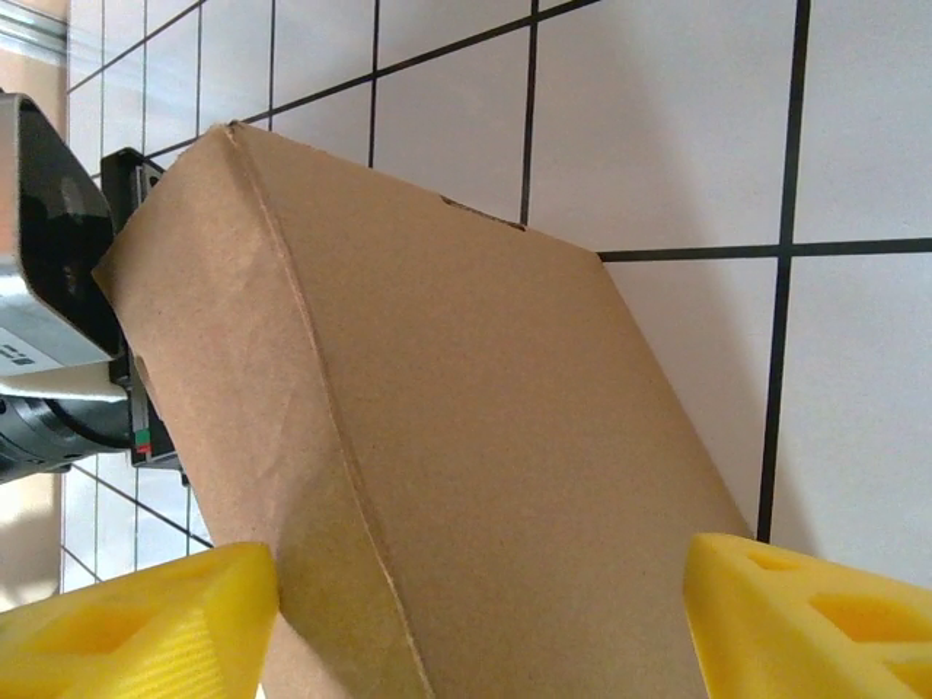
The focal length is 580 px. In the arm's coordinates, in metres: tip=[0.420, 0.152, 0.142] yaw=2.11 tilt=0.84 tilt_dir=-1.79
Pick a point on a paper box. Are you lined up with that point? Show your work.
Paper box: pixel (437, 437)
Going straight down, the gripper lands at: (478, 567)
Offset right in the image ≈ -0.006 m
Offset up in the image ≈ 0.021 m
Image right, in the arm's axes = (cos(yaw), sin(yaw)) = (cos(2.11), sin(2.11)) = (-0.513, 0.858)
Image up, in the arm's axes = (-sin(yaw), cos(yaw)) = (-0.858, -0.513)
Move = offset right · image right + offset up · image up = -0.006 · (-0.513, 0.858) + 0.021 · (-0.858, -0.513) = (-0.015, -0.016) m
New position = tip + move = (0.420, 0.152) + (-0.015, -0.016) = (0.405, 0.136) m
Distance to move = √((-0.015)² + (-0.016)²) = 0.022 m
Lined up (within 0.02 m)? 0.022 ≥ 0.02, so no
